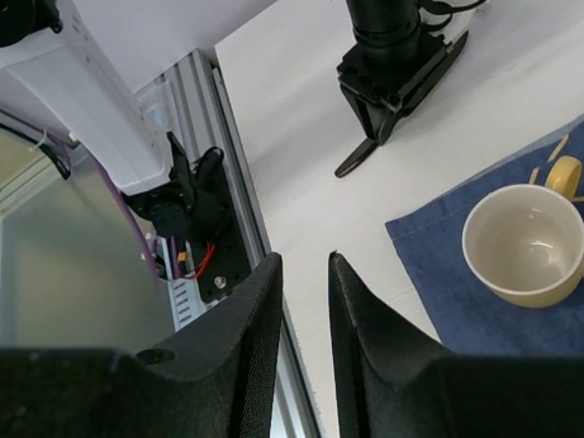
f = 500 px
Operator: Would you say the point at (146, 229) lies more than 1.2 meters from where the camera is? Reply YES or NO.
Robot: NO
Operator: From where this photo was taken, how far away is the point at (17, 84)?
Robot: 0.743 meters
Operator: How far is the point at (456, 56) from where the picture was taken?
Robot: 0.531 meters
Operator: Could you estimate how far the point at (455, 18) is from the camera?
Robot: 0.552 meters
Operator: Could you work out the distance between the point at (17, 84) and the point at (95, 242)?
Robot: 0.265 meters
